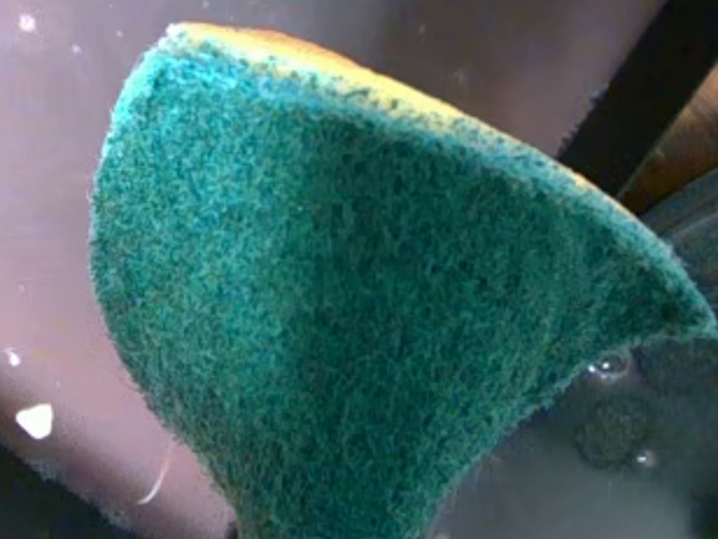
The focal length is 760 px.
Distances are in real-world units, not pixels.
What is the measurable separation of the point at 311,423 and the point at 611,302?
0.030m

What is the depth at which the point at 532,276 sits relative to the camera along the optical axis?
6.7cm

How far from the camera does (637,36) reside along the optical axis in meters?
0.228

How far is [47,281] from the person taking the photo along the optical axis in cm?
21.0

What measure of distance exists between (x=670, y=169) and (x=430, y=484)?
194 millimetres

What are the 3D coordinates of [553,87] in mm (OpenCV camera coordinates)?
(57, -53, 226)

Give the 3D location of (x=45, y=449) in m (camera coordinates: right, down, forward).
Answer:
(-0.091, 0.052, 0.213)

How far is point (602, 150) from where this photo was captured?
0.212 m

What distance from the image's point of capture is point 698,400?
0.775 feet

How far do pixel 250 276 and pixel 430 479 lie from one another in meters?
0.025

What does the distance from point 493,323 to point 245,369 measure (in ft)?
0.072

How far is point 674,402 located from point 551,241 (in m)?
0.190

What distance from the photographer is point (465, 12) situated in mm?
221

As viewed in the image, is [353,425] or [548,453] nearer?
[353,425]

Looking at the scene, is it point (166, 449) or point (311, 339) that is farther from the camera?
point (166, 449)

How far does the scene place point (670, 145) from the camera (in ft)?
0.770

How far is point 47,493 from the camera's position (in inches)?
8.20

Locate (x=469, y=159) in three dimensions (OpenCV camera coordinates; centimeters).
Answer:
(0.9, -0.9, 6.3)

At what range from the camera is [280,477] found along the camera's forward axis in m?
0.067

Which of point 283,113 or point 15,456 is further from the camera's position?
point 15,456

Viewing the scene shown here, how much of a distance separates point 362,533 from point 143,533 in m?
0.171
